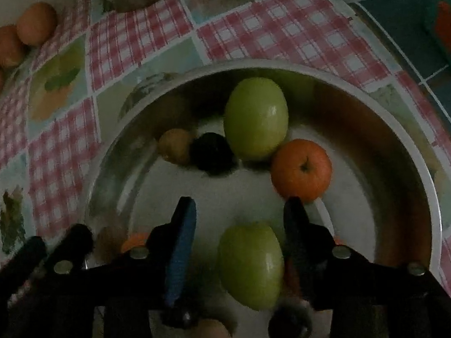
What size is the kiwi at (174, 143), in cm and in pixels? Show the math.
Real size ≈ 2.4 cm
Endpoints: (171, 163), (177, 128)
Apparent size = √((177 - 171)² + (163 - 128)²) = 36 px
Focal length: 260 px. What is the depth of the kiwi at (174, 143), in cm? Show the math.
Depth = focal length × real size / apparent size = 260 × 2.4 / 36 = 17.3 cm
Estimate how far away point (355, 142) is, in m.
0.15
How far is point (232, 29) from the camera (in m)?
0.22
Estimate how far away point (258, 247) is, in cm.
12.4
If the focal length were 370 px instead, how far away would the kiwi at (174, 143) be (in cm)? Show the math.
Depth = focal length × real size / apparent size = 370 × 2.4 / 36 = 24.7 cm
